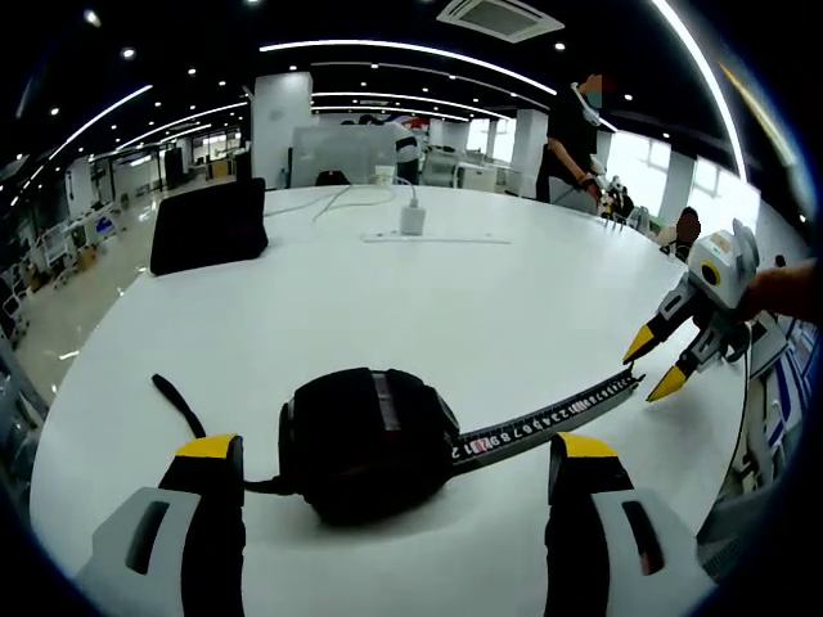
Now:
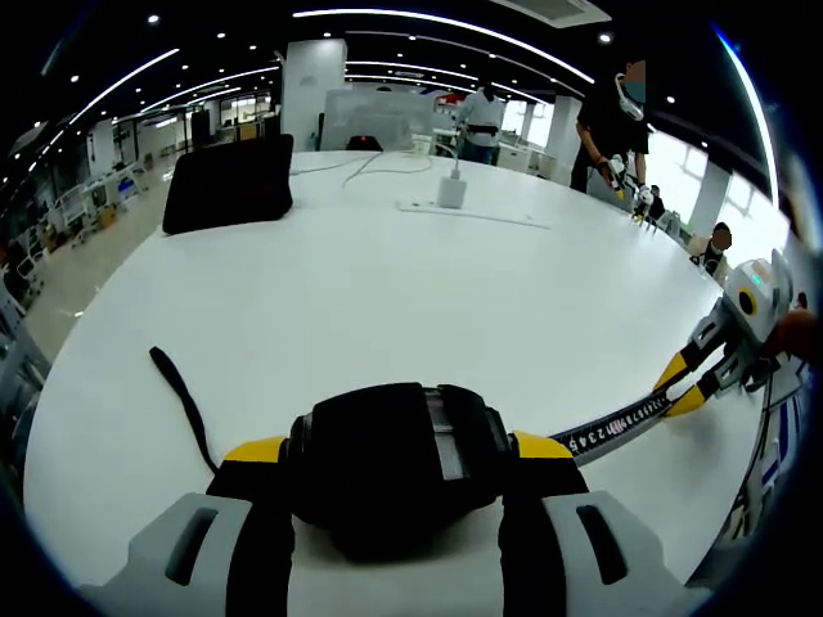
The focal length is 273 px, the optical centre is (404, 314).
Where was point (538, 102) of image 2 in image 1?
[500, 118]
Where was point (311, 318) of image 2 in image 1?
[291, 341]
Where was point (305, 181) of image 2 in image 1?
[278, 221]
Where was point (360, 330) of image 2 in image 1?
[334, 348]
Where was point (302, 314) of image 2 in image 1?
[283, 339]
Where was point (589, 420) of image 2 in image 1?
[550, 404]
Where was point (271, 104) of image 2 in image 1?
[242, 141]
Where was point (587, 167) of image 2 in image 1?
[548, 177]
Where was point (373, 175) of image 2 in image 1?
[340, 210]
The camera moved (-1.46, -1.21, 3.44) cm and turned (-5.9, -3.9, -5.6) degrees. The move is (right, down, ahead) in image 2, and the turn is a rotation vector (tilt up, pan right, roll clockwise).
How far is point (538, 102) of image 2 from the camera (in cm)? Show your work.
Same point in image 1: (500, 118)
Lens distortion: too large to triangulate
Depth ≈ 427.3 cm
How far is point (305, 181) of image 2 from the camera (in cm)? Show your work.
Same point in image 1: (278, 221)
Lens distortion: too large to triangulate
Depth ≈ 50.3 cm
